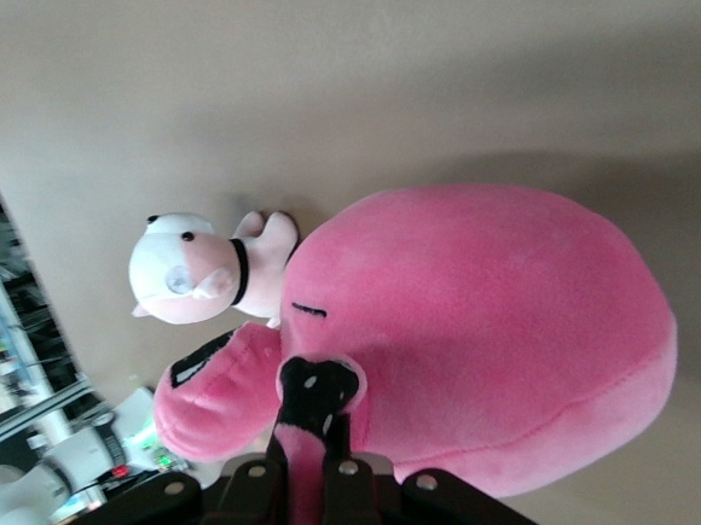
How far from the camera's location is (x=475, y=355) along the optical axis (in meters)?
0.169

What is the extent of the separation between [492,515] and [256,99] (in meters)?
0.467

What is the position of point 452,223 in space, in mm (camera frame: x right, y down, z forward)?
(44, -17, 202)

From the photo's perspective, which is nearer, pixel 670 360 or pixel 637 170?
pixel 670 360

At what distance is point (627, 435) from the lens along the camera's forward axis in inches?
7.06

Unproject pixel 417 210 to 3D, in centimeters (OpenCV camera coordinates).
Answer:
(3.1, -2.4, 21.9)

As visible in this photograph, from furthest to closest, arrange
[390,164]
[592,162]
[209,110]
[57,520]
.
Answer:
[57,520] → [209,110] → [390,164] → [592,162]

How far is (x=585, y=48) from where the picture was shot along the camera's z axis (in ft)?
0.921

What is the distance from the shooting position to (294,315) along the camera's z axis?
0.198m

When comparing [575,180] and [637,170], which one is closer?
[637,170]

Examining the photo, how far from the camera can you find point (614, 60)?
0.274 meters

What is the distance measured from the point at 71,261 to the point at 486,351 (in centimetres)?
126.5

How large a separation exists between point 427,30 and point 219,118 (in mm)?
291

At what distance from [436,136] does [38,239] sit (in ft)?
4.485

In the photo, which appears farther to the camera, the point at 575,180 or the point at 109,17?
the point at 109,17

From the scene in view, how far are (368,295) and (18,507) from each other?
106.5cm

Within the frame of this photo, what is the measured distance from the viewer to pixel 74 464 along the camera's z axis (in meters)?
0.984

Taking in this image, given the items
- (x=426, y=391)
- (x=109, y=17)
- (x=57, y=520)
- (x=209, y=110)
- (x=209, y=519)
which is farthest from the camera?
(x=57, y=520)

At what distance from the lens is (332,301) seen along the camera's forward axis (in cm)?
19.0

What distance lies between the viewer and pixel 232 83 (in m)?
0.503

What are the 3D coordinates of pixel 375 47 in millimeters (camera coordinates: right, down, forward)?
(20, -172, 373)

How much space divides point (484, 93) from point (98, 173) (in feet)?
2.482

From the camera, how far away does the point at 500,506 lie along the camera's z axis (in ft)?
0.331
